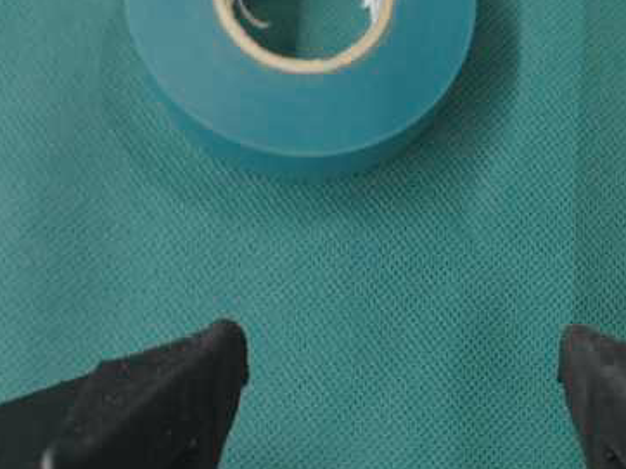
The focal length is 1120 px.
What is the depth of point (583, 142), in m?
0.253
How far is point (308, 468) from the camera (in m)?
0.232
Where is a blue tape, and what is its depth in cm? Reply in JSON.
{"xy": [258, 115], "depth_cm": 22.5}
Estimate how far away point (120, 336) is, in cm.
23.1
